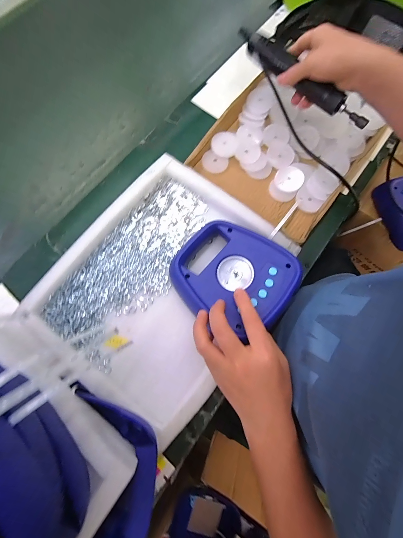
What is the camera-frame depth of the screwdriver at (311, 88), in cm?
40.6
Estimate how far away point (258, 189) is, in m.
0.444
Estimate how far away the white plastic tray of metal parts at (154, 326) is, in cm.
38.7
